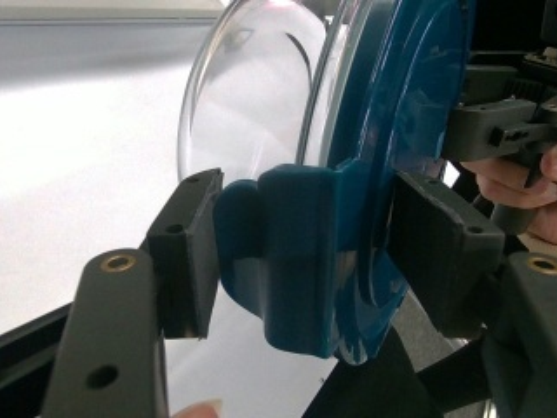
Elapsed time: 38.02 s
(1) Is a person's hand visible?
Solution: Yes, at the right.
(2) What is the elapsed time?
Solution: The elapsed time is 38.02 s.
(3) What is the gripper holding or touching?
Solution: A blue lid with a clear container.
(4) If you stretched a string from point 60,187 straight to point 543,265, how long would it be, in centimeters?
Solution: about 21.7 cm
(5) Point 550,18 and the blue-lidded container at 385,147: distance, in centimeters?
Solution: about 18.9 cm
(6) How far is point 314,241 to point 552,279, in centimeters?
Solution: about 4.8 cm
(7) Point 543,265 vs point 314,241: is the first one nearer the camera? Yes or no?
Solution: yes
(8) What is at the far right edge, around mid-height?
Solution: A hand gripping a dark handle.
